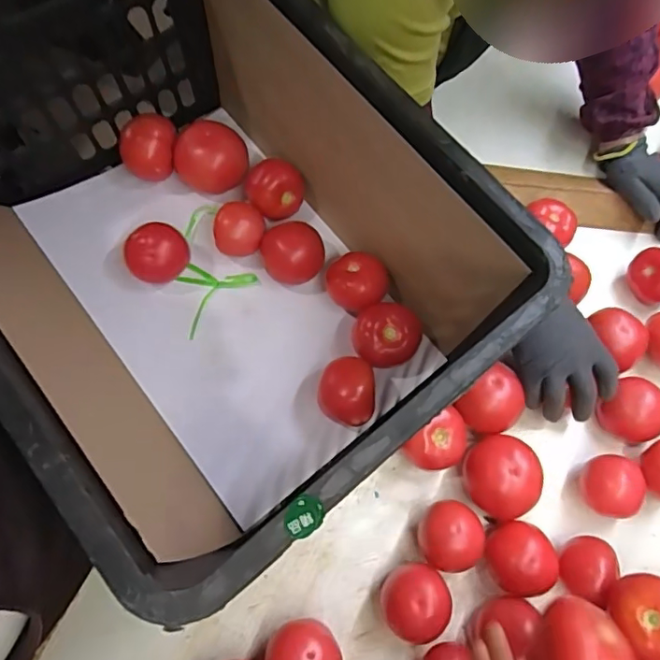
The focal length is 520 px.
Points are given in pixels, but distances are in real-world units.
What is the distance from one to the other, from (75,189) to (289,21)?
33.6 cm

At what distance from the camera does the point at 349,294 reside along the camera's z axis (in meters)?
0.552

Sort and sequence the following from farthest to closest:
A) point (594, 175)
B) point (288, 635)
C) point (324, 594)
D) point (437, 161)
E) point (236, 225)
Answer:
point (594, 175) → point (236, 225) → point (324, 594) → point (288, 635) → point (437, 161)

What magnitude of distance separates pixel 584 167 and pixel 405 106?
41.6 centimetres

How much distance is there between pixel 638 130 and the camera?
61.4 cm

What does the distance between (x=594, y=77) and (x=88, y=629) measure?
82.4cm

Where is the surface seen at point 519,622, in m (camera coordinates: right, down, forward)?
(0.171, 0.261, 0.466)

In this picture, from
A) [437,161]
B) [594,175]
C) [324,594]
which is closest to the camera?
[437,161]

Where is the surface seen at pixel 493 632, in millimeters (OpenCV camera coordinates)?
(124, 227, 394)

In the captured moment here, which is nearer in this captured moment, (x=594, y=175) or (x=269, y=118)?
(x=269, y=118)

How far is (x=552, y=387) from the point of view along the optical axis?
0.511 metres

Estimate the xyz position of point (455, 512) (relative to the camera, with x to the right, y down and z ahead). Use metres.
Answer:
(0.120, 0.173, 0.493)

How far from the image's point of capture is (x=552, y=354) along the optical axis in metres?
0.494

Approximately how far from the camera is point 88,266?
1.907 feet

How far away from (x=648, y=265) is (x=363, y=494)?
1.358 feet

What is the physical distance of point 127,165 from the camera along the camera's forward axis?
1.990 feet

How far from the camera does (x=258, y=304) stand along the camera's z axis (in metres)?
0.591

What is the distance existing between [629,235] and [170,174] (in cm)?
57.6

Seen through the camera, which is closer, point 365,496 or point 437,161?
point 437,161

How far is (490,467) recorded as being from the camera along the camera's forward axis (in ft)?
1.637

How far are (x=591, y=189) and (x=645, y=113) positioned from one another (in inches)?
4.14

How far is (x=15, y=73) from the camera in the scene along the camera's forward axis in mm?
482

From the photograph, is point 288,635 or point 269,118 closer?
point 288,635
